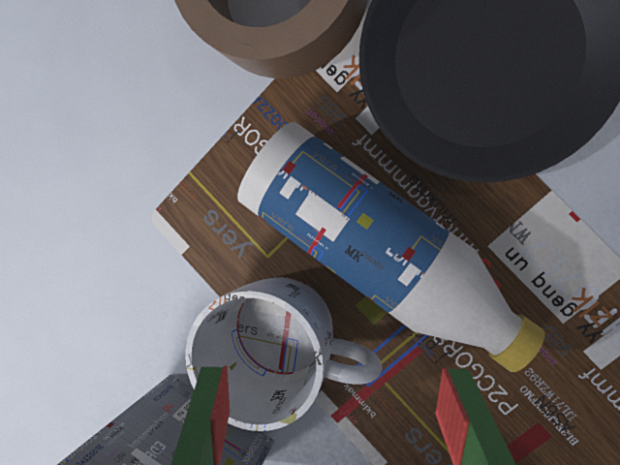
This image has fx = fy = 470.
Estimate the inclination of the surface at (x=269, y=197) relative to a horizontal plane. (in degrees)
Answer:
around 23°
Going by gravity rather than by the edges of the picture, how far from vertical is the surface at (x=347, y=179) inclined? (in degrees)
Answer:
around 44°
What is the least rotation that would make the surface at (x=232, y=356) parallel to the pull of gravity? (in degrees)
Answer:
around 6°
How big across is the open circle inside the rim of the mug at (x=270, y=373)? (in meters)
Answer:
around 0.07m
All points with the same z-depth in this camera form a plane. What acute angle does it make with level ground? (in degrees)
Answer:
around 13°
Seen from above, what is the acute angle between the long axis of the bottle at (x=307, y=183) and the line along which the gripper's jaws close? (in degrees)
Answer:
around 34°
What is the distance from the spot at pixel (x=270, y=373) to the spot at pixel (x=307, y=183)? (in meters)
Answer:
around 0.14m
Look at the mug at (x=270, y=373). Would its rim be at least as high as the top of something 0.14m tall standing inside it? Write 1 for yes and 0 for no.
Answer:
0
